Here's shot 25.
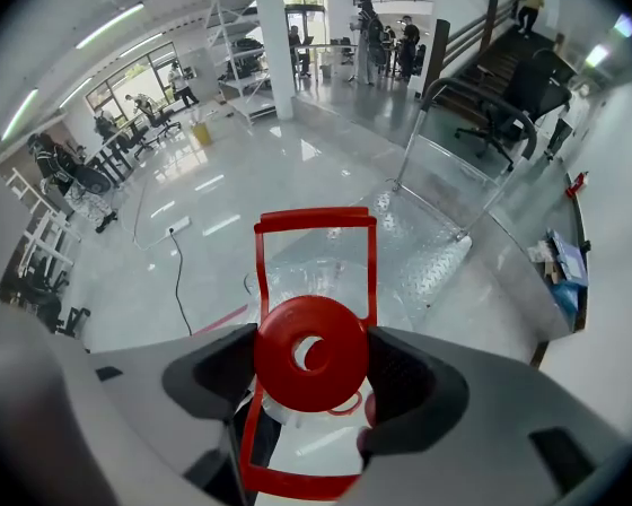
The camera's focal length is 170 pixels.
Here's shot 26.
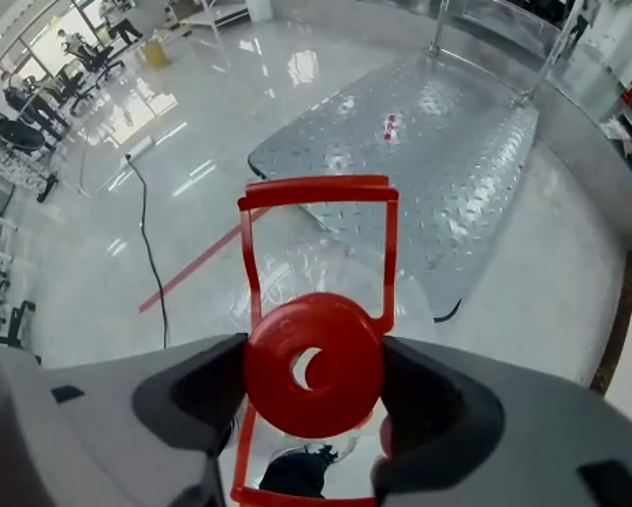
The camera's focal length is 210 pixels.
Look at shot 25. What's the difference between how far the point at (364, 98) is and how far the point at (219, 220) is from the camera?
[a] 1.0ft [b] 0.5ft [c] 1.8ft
[c] 1.8ft

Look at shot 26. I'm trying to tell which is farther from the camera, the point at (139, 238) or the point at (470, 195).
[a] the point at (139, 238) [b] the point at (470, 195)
[a] the point at (139, 238)

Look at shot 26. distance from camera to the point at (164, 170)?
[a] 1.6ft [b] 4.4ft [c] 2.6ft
[c] 2.6ft

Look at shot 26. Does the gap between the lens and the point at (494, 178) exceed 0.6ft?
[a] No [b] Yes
[b] Yes

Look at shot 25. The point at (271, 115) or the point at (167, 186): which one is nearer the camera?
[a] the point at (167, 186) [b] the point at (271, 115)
[a] the point at (167, 186)

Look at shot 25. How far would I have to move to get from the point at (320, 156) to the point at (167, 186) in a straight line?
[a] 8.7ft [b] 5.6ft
[b] 5.6ft

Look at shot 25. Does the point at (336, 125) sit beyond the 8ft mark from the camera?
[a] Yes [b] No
[b] No

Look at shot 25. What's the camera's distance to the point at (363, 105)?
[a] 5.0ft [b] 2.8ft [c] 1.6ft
[a] 5.0ft

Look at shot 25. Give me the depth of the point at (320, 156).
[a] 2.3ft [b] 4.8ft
[b] 4.8ft

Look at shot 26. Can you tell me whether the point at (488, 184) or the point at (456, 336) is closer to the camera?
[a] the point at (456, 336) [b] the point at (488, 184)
[b] the point at (488, 184)

